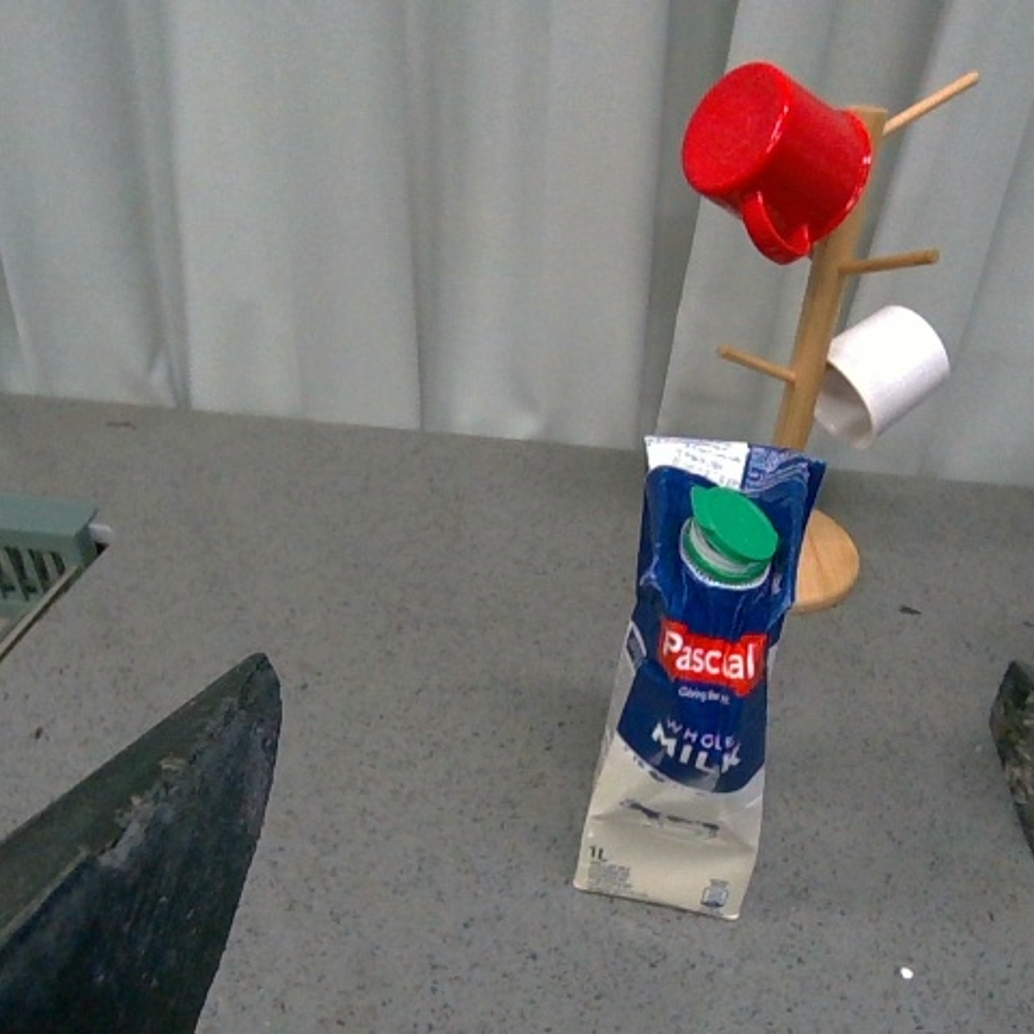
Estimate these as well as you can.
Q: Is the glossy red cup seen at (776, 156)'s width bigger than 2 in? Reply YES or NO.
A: YES
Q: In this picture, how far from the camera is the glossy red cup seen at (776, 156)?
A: 39.4 cm
